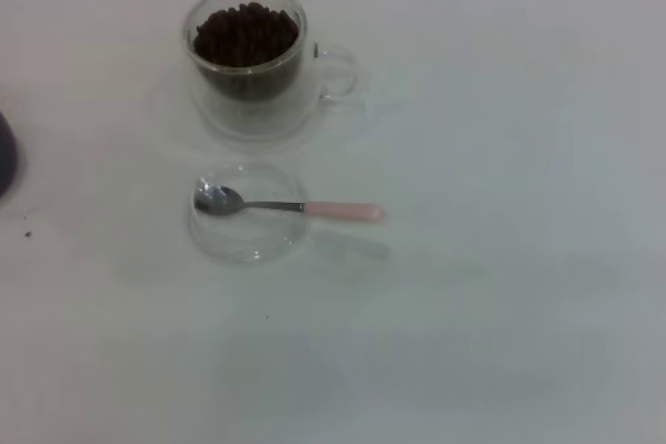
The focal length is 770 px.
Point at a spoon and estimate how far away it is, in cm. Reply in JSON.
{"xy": [217, 200], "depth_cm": 55.9}
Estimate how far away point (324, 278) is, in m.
0.530
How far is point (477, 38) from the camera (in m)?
0.635
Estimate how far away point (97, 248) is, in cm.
54.2
